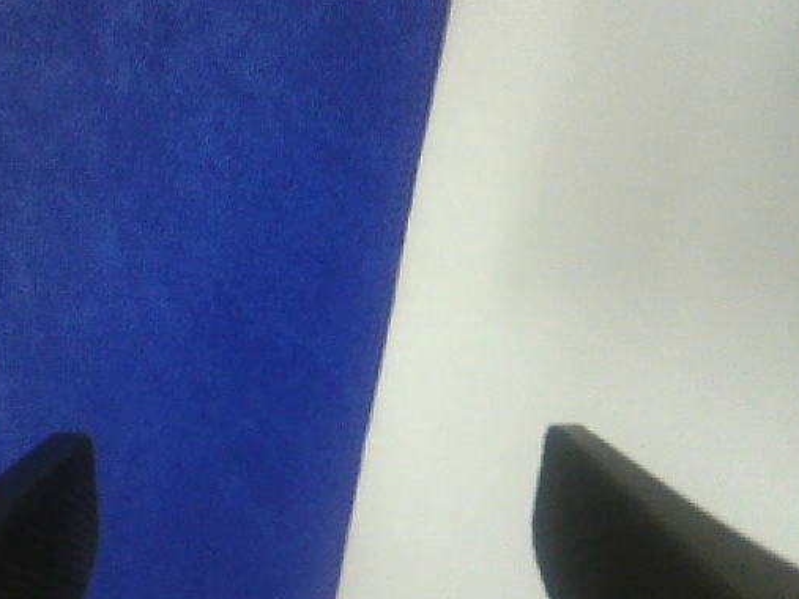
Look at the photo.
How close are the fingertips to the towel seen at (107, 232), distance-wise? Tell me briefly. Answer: Something like 21.7 cm.
